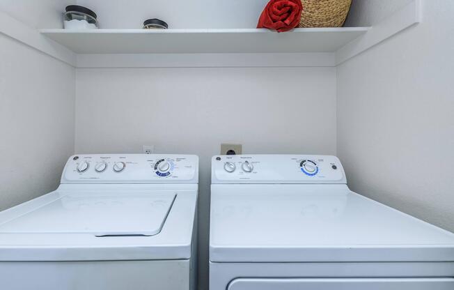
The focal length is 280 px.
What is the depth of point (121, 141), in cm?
161.8
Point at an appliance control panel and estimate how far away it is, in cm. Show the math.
Pixel: (131, 168)
Edges: (64, 169), (198, 168)
Size in pixels = √((198 − 64)² + (169 − 168)²) = 134 px
True size ≈ 63.2 cm
Depth = focal length × true size ÷ size in pixels = 280 × 63.2 ÷ 134 = 132.1 cm
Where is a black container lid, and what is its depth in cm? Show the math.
Pixel: (81, 10)
Edges: (66, 6), (95, 14)
Size in pixels = √((95 − 66)² + (14 − 6)²) = 30 px
True size ≈ 14.8 cm
Depth = focal length × true size ÷ size in pixels = 280 × 14.8 ÷ 30 = 138.1 cm
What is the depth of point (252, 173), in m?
1.336
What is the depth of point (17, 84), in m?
1.195
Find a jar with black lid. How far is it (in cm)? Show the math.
Pixel: (80, 18)
Edges: (64, 14), (97, 21)
Size in pixels = √((97 − 64)² + (21 − 14)²) = 34 px
True size ≈ 16.9 cm
Depth = focal length × true size ÷ size in pixels = 280 × 16.9 ÷ 34 = 139.2 cm
